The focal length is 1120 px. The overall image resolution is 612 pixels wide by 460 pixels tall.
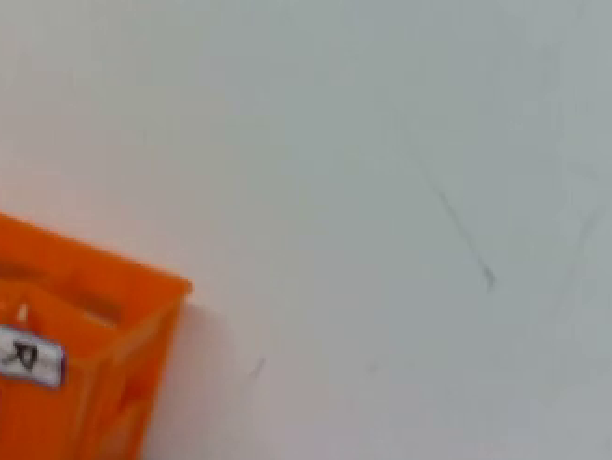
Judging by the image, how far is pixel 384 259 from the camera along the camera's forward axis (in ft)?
1.98

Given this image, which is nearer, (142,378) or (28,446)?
(28,446)

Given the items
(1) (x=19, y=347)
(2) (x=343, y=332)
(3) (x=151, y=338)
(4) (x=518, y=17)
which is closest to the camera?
(1) (x=19, y=347)

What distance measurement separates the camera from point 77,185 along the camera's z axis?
2.102ft

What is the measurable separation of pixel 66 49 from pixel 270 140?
12.6 cm

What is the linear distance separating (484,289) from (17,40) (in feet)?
0.95

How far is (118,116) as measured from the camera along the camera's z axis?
622 millimetres

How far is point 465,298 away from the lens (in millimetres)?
595

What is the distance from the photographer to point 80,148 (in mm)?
633

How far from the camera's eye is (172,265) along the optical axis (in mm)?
638

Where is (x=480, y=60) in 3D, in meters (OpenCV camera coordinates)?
(0.087, -0.085, 0.558)

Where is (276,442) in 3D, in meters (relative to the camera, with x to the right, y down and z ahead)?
(-0.017, 0.120, 0.648)

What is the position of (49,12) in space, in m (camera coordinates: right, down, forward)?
(-0.141, -0.119, 0.616)

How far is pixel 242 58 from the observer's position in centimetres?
59.2

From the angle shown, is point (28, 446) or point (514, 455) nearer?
point (28, 446)

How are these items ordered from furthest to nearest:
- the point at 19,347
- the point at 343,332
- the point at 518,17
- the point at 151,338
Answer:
1. the point at 343,332
2. the point at 151,338
3. the point at 518,17
4. the point at 19,347

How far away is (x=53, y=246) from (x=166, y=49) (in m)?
0.13

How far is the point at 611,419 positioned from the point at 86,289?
0.29 m

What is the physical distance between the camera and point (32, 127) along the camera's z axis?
2.093 ft

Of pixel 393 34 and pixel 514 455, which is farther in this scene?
pixel 514 455

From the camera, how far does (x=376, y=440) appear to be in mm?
633

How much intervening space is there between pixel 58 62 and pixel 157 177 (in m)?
0.08

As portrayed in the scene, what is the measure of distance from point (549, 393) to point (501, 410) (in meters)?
0.03
